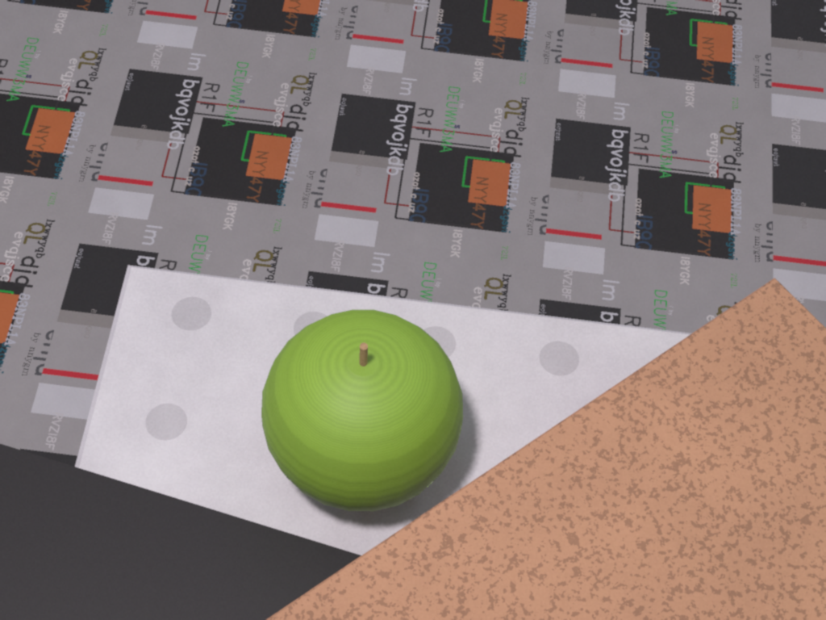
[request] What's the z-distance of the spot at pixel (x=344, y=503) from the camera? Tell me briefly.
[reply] Estimated at 48.6 centimeters.
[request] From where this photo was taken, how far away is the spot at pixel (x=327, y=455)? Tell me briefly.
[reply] About 47.2 centimeters.
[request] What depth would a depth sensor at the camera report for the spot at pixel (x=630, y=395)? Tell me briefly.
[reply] Looks like 45.3 centimeters.
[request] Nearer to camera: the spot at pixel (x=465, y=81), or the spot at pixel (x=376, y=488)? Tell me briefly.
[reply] The spot at pixel (x=376, y=488) is closest.
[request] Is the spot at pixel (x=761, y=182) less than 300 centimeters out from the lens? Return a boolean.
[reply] True
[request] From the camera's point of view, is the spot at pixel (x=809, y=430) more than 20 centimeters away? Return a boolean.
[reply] True
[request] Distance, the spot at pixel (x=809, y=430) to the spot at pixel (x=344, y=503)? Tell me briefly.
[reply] Approximately 14.5 centimeters.
